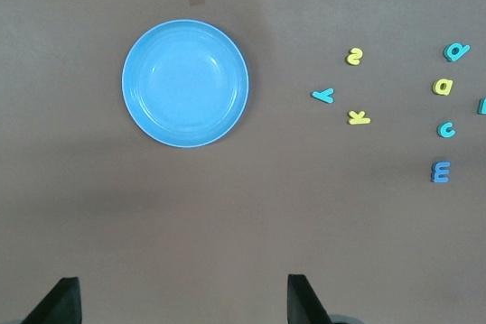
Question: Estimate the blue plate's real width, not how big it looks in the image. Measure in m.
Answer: 0.196 meters

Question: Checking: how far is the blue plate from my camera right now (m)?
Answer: 0.562 meters

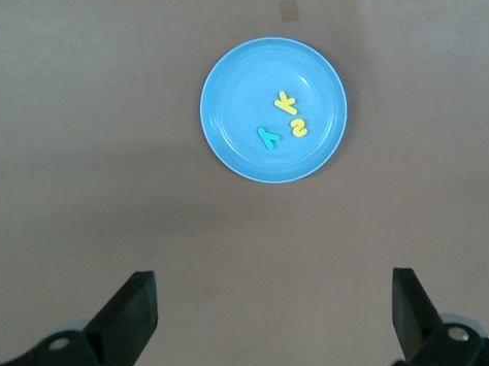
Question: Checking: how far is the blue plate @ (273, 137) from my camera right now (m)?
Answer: 0.559 meters

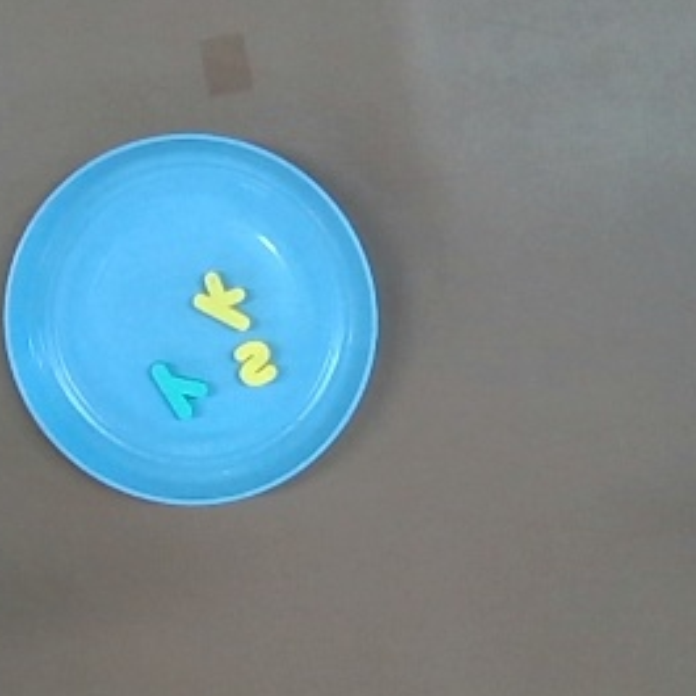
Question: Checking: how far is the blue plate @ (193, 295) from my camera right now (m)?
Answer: 0.556 meters

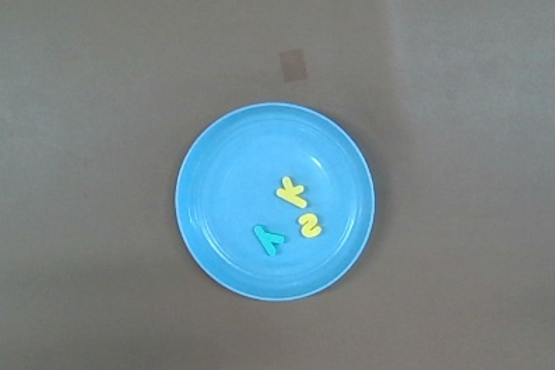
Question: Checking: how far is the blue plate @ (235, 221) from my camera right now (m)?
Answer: 0.559 meters

